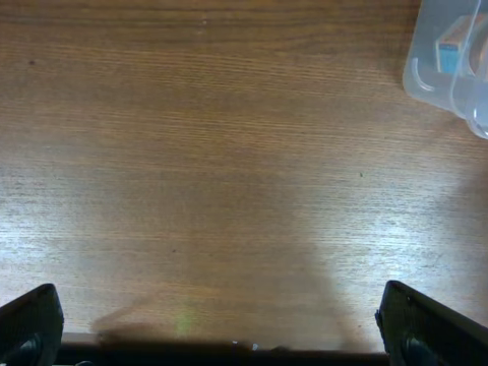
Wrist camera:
Operator: Is the container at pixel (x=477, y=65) within a radius of 20 in around the gripper fingertips? Write 1 for yes and 0 for no.
Robot: 1
